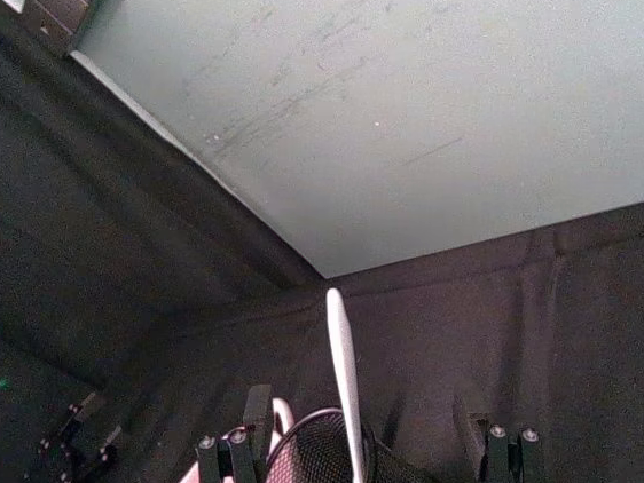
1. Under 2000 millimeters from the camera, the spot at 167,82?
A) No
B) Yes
B
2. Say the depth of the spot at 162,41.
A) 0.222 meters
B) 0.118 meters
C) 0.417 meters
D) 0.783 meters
D
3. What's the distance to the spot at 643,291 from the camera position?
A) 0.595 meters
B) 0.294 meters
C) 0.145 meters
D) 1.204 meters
B
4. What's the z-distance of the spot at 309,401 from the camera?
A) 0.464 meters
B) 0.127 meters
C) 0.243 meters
A
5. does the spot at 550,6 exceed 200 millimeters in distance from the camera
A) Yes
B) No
A
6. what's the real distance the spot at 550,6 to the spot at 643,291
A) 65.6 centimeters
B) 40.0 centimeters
B
